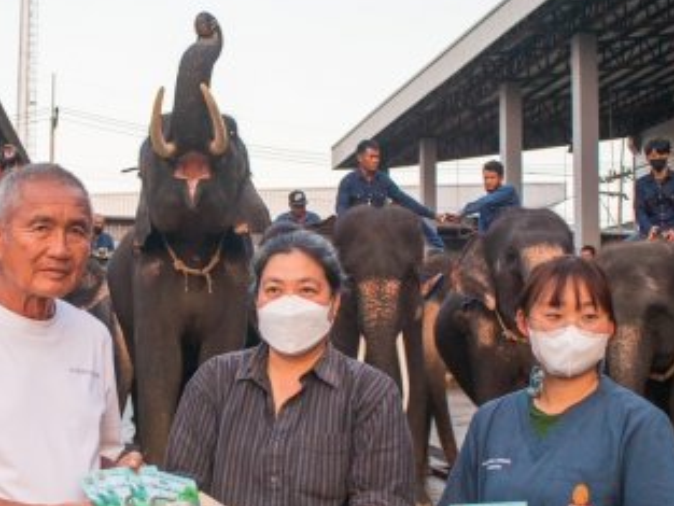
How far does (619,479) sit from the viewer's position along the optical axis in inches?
120

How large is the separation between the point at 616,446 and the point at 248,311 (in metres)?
5.39

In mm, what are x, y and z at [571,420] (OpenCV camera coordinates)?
(569, 414, 3162)

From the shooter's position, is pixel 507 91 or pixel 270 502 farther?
pixel 507 91

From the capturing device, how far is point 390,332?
9.32 m

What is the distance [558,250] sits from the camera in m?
9.20

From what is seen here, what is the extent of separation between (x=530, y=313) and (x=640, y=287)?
278 inches

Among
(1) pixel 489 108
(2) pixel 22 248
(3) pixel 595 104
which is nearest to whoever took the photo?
(2) pixel 22 248

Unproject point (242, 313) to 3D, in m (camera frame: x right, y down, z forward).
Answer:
(-0.63, 0.40, 8.23)

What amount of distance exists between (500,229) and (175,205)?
2.99 meters

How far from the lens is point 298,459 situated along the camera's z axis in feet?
9.71

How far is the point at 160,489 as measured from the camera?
2.62 meters

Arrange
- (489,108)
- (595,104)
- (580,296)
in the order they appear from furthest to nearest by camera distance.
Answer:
(489,108), (595,104), (580,296)

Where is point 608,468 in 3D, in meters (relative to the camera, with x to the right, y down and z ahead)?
(0.63, 0.51, 3.05)

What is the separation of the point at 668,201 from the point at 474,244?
3.26 meters

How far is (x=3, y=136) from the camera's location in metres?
28.5

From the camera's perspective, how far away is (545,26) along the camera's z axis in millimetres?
25850

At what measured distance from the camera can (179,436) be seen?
3122 mm

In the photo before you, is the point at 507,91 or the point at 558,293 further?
the point at 507,91

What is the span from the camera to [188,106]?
7617 millimetres

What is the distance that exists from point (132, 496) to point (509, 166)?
27735 millimetres

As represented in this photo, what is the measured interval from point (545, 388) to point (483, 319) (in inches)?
272

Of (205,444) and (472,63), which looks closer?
(205,444)
